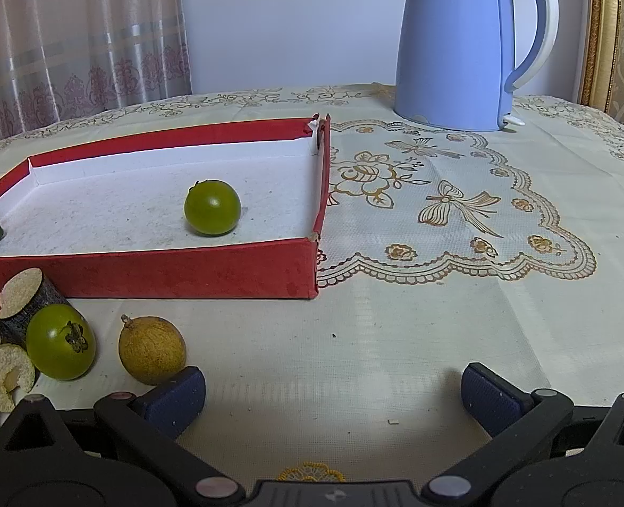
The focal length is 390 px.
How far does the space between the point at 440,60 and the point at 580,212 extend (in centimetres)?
24.5

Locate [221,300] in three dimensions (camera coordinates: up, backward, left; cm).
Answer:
(-2.3, -19.8, 4.6)

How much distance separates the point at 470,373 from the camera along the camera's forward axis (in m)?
0.126

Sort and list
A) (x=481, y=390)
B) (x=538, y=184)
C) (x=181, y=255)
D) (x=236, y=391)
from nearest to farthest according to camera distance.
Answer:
(x=481, y=390), (x=236, y=391), (x=181, y=255), (x=538, y=184)

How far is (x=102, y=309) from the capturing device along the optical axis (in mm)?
196

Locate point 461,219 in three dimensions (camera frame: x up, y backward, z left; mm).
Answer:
(24, -256, -101)

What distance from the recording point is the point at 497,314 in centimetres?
18.1

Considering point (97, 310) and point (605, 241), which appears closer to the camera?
point (97, 310)

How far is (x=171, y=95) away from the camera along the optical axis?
130.7 centimetres

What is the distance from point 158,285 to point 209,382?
0.199ft

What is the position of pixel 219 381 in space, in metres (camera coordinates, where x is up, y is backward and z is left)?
(-0.053, -0.157, 0.039)

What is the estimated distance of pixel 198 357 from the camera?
0.551 feet

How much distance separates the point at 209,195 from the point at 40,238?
15.8 cm

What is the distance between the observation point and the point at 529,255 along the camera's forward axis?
22.1 cm

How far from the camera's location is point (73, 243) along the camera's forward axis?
9.91 inches

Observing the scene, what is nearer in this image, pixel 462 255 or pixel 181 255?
pixel 181 255

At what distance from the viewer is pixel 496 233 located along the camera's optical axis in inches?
9.51

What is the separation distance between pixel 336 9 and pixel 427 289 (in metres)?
1.054

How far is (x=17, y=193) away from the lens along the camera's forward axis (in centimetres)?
32.4

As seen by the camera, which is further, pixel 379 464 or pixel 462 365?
pixel 462 365

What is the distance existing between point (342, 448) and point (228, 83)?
4.333 ft

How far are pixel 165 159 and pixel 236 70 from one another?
3.315 ft

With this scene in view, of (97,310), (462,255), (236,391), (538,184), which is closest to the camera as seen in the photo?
(236,391)
